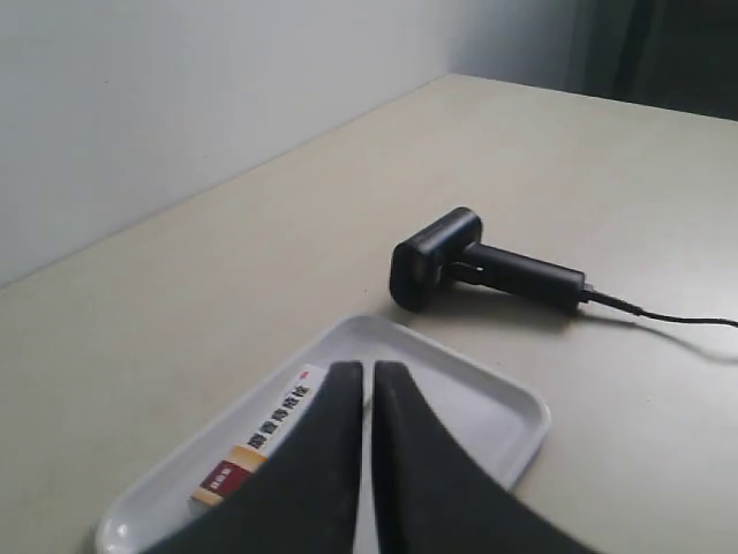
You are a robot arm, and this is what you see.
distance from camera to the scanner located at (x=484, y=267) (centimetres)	50.4
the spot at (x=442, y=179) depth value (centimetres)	71.9
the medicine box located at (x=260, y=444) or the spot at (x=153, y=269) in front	medicine box located at (x=260, y=444)
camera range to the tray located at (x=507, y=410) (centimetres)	40.6
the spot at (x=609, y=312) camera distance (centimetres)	48.7
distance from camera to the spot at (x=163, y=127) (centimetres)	65.7
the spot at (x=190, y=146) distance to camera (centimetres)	69.4
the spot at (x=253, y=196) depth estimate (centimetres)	72.1
